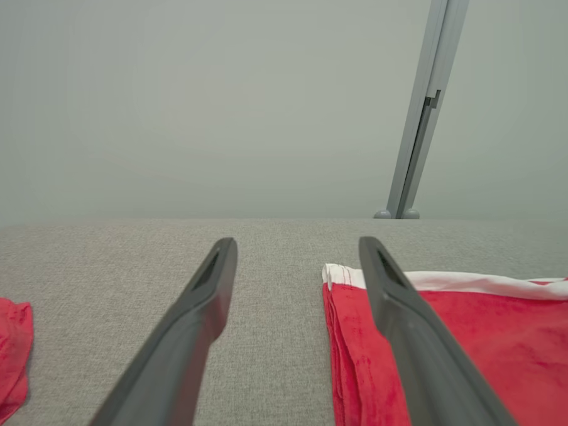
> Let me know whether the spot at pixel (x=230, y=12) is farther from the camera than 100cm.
no
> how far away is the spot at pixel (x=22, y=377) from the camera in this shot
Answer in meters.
From the viewpoint of this photo, the spot at pixel (x=22, y=377) is 0.183m away.
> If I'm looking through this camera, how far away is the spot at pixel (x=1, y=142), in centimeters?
The spot at pixel (x=1, y=142) lies at roughly 61.5cm from the camera.
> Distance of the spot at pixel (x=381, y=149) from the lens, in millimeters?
The camera is separated from the spot at pixel (x=381, y=149) by 643mm.
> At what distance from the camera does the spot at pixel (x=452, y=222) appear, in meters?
The distance between the lens and the spot at pixel (x=452, y=222) is 0.405m.
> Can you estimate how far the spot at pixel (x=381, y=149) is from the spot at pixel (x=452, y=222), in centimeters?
A string stretched from the spot at pixel (x=452, y=222) to the spot at pixel (x=381, y=149) would measure 28.0cm.
